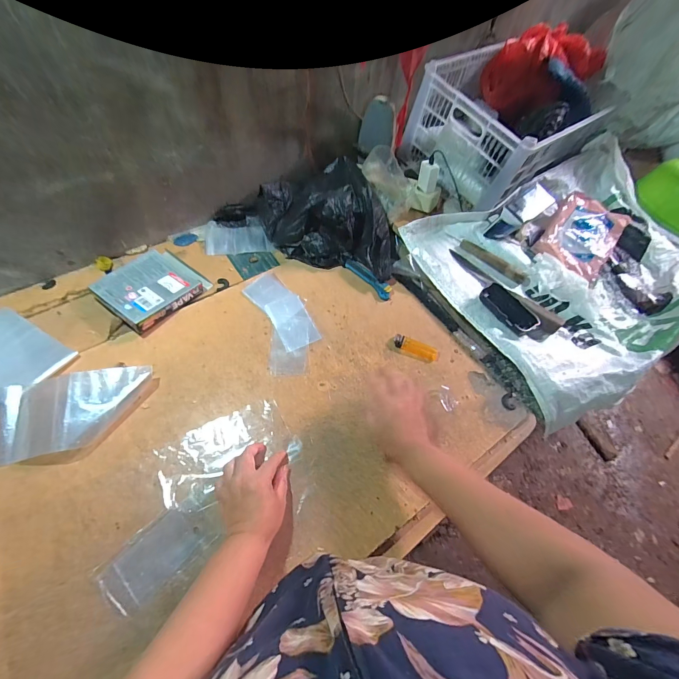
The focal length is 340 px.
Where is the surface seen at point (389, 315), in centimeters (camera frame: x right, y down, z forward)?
(9.8, -4.7, 65.9)

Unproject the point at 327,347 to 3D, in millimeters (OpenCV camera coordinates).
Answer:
(-21, 14, 608)

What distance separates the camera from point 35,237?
0.575 meters

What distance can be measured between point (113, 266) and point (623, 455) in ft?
6.201

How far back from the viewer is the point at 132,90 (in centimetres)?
49.5

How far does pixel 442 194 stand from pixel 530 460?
3.740 feet

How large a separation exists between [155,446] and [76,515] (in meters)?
0.118

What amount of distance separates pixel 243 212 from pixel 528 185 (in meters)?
0.628

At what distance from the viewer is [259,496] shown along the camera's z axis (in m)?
0.417

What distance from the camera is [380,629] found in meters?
0.199

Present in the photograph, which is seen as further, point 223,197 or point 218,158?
point 223,197

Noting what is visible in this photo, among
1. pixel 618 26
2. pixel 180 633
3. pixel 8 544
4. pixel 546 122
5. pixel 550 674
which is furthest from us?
pixel 618 26

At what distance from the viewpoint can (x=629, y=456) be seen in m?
1.415

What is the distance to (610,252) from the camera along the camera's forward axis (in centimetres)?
71.9

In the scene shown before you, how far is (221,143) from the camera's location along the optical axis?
628 mm

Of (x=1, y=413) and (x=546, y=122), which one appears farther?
(x=546, y=122)

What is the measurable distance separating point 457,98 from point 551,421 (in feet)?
2.039

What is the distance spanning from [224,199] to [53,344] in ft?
1.360

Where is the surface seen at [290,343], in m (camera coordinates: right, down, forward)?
(-0.088, 0.006, 0.608)

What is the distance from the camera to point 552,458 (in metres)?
1.374

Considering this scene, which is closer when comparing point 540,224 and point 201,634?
point 201,634

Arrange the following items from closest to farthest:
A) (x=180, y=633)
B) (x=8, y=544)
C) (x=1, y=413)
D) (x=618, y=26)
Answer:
1. (x=180, y=633)
2. (x=8, y=544)
3. (x=1, y=413)
4. (x=618, y=26)

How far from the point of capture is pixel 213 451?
0.498 m
